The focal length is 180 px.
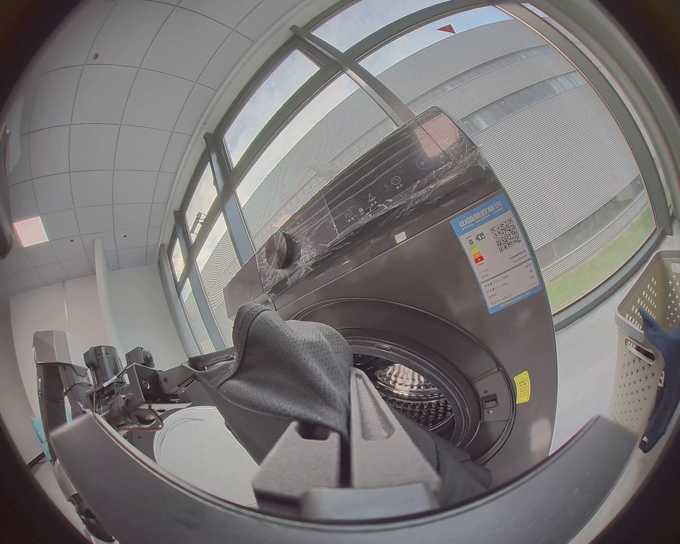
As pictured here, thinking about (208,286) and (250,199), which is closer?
(250,199)

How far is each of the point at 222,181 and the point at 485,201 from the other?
2105 mm

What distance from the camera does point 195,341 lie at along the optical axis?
274.0 cm

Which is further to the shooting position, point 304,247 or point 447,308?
point 304,247

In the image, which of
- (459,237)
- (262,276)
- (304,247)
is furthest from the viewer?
(262,276)

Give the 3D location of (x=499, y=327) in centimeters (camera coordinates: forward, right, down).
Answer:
(15.7, 17.4, 6.1)

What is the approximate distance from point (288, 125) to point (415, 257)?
156.4 cm

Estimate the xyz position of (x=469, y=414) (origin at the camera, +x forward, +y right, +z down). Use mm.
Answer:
(188, 185, 204)

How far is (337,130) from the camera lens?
3.343 ft

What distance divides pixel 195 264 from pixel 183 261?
32.7 cm

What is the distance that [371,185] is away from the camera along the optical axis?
7.82 inches

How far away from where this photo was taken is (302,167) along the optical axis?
1182mm

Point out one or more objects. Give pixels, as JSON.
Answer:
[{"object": "blue garment", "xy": [665, 384]}]

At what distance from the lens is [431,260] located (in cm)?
18.5

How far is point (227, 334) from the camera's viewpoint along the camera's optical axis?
83.41 inches

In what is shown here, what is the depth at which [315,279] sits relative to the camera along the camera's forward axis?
0.870 ft

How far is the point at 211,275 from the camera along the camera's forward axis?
2.041m

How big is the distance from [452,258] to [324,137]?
128.0 cm
